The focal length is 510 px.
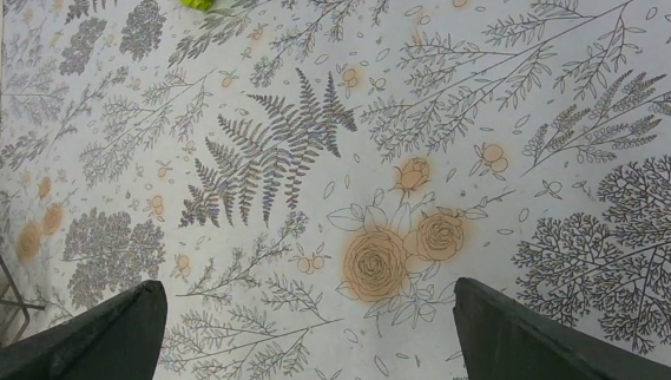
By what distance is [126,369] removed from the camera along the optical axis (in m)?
0.114

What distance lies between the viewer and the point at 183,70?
0.419 metres

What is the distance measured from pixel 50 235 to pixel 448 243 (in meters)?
0.374

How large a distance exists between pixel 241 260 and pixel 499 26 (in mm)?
214

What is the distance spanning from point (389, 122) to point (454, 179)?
56 mm

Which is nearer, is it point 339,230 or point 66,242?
point 339,230

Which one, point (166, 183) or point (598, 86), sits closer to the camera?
point (598, 86)

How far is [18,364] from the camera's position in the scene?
0.261 ft

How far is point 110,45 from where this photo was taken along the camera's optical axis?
1.574 ft

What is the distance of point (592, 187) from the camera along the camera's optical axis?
0.823 ft

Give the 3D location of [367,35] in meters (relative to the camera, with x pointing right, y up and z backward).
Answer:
(0.020, 0.098, -0.337)

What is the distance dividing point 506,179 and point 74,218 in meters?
0.369

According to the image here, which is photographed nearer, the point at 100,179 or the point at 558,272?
the point at 558,272

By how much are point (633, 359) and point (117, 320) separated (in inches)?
4.00

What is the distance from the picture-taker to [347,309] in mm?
297

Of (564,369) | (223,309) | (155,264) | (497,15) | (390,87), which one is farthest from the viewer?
(155,264)

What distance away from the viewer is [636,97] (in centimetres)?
25.2

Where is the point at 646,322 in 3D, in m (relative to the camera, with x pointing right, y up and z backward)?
(0.137, -0.059, -0.226)

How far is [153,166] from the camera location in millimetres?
409

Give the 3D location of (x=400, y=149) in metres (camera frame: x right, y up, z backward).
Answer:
(0.038, 0.023, -0.306)

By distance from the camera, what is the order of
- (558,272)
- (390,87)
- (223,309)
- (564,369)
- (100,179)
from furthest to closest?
(100,179)
(223,309)
(390,87)
(558,272)
(564,369)

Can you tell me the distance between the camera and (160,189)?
0.399 meters

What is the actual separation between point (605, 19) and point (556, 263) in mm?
126
